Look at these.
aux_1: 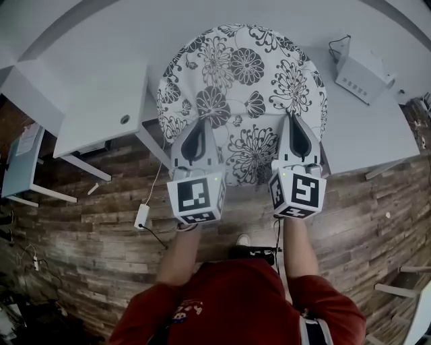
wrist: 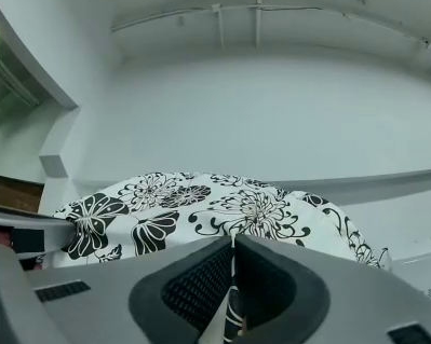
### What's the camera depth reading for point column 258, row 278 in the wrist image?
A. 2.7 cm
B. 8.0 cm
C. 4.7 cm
B. 8.0 cm

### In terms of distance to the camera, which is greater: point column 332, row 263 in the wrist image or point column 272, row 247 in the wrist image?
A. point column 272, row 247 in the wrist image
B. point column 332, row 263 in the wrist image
A. point column 272, row 247 in the wrist image

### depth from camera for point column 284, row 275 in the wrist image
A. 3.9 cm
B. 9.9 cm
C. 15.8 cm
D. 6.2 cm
D. 6.2 cm

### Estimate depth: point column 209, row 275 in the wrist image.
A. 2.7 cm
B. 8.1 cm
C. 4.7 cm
B. 8.1 cm

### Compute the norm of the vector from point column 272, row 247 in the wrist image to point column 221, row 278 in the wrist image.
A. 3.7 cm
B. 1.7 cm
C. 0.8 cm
A. 3.7 cm

